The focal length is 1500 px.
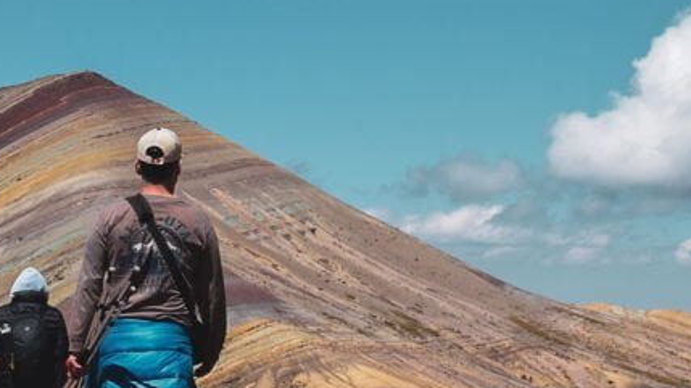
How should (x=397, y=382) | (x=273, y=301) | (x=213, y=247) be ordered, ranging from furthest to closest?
(x=273, y=301) → (x=397, y=382) → (x=213, y=247)

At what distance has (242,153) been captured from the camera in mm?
42172

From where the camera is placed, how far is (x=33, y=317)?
43.9 feet

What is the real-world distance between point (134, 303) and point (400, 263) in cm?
2826

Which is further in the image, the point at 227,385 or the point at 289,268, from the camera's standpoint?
the point at 289,268

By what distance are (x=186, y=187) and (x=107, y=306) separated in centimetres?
2829

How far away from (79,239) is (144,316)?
23.4m

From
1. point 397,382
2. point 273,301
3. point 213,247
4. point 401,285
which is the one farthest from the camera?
point 401,285

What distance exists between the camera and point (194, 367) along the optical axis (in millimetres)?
10338

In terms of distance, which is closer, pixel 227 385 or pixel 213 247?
pixel 213 247

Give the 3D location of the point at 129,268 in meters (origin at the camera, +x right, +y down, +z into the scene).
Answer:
(-1.32, 0.46, 9.15)

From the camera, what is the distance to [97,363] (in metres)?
9.16

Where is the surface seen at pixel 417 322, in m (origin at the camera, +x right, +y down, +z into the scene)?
(1.50, 2.70, 31.91)

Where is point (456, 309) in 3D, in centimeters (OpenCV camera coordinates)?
(249, 264, 3472)

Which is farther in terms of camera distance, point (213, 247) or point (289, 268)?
point (289, 268)

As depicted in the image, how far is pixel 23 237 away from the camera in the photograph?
34788 mm

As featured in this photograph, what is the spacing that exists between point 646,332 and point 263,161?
11.0 meters

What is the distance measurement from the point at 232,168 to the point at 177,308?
30.9 meters

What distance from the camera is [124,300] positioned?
9.15 metres

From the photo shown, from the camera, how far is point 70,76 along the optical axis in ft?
177

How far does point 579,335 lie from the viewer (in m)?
37.1

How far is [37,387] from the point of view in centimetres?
1344

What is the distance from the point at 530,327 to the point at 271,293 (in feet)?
27.9
